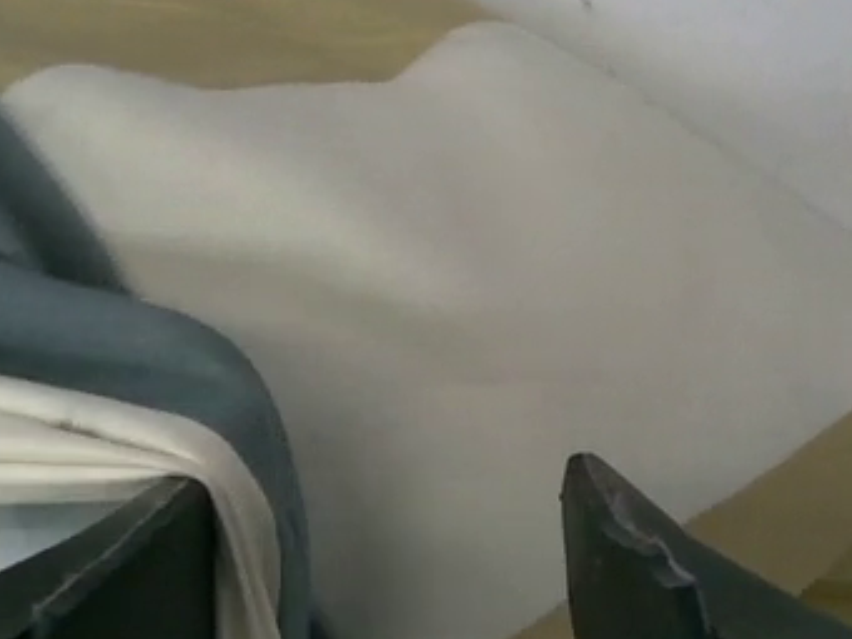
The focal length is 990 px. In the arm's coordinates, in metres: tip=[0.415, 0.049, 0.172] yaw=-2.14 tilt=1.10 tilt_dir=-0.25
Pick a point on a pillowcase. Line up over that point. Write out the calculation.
Pillowcase: pixel (392, 575)
Where the gripper would land: (705, 478)
Offset right in the image ~ -0.039 m
Offset up in the image ~ -0.021 m
Image right, in the arm's axes = (cos(yaw), sin(yaw)) = (cos(-2.14), sin(-2.14)) = (-0.539, -0.842)
Image up, in the arm's axes = (-sin(yaw), cos(yaw)) = (0.842, -0.539)
Move = offset right * image right + offset up * image up = -0.039 * (-0.539, -0.842) + (-0.021) * (0.842, -0.539) = (0.003, 0.044) m
Target = tip + move = (0.415, 0.049) + (0.003, 0.044) = (0.418, 0.093) m
Distance to move = sqrt(0.003**2 + 0.044**2) = 0.044 m
Already lined up (within 0.02 m)? 0.044 >= 0.02, so no
